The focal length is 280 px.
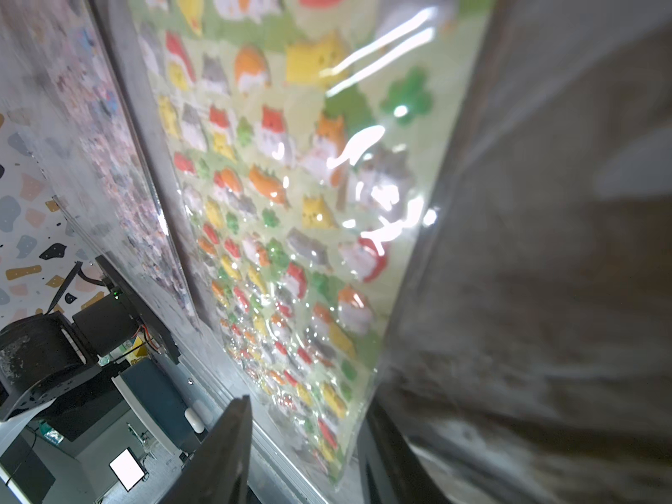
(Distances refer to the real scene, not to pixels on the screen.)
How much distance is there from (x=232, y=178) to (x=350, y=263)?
0.042 m

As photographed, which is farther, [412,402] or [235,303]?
[235,303]

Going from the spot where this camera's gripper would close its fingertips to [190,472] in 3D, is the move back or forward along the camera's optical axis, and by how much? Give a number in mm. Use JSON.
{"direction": "back", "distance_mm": 35}

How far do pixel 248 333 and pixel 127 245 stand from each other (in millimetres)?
182

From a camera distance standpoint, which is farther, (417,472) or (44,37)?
(44,37)

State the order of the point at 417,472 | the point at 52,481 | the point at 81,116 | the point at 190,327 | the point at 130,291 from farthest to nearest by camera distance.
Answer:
the point at 52,481 → the point at 130,291 → the point at 190,327 → the point at 81,116 → the point at 417,472

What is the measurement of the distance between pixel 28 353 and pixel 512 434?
0.418 m

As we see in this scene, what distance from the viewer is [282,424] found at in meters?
0.181

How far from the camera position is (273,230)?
0.080 metres

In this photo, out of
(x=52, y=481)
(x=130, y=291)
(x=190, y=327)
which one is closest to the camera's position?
(x=190, y=327)

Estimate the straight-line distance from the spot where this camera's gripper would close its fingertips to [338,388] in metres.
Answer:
0.014

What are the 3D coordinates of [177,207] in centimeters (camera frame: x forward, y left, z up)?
(11.6, 7.0, 1.8)

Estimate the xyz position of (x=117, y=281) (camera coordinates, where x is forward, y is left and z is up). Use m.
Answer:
(0.355, 0.300, -0.038)

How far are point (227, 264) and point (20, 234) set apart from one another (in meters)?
0.649

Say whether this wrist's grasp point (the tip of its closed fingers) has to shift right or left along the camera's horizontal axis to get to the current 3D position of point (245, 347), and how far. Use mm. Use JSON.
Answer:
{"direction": "left", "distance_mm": 40}

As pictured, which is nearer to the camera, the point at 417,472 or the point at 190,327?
the point at 417,472

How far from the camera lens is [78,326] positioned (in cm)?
31.0

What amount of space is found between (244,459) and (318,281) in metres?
0.058

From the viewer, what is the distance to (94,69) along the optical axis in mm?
100

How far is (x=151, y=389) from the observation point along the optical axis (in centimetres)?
60.6

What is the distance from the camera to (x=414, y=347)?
0.070 metres

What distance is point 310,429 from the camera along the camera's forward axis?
0.483ft

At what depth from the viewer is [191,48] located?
0.205ft

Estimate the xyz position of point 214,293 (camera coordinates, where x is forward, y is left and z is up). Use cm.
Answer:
(14.1, 6.4, -2.0)

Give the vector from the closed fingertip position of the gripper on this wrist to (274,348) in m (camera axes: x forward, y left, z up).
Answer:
(0.031, 0.018, 0.009)

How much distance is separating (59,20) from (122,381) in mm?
734

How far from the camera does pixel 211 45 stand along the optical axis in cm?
5.8
